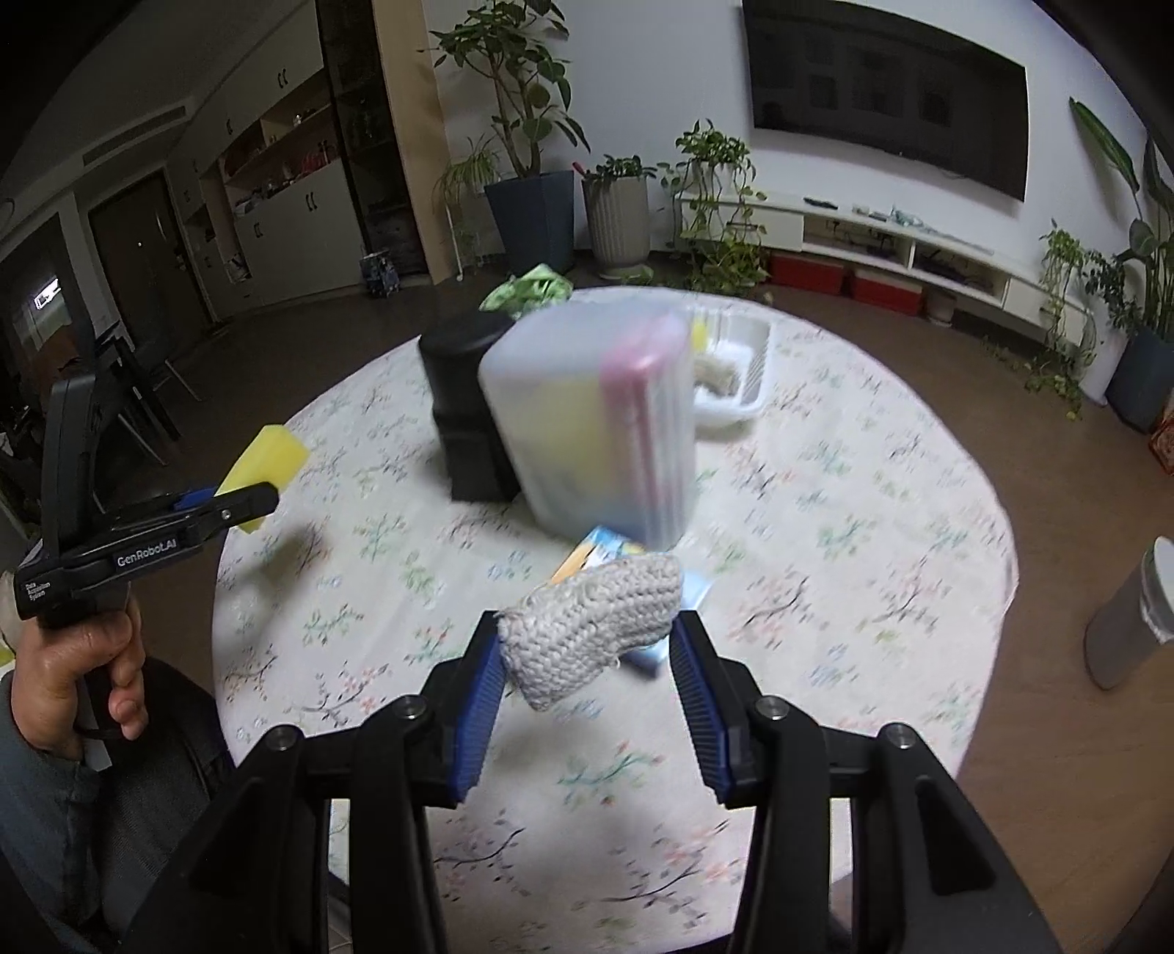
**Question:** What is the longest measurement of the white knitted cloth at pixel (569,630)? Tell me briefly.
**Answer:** About 5.1 cm.

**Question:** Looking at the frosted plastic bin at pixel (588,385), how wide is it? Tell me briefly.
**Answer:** Around 10.4 cm across.

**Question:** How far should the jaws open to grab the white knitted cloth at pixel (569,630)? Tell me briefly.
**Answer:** 2.5 cm

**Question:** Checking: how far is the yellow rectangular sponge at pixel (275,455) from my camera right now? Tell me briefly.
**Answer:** 21.5 cm or so.

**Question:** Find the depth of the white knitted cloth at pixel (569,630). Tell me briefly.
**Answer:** About 10.6 cm.

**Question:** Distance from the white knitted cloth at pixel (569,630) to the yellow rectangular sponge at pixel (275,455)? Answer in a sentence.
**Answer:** The distance is about 21.7 cm.

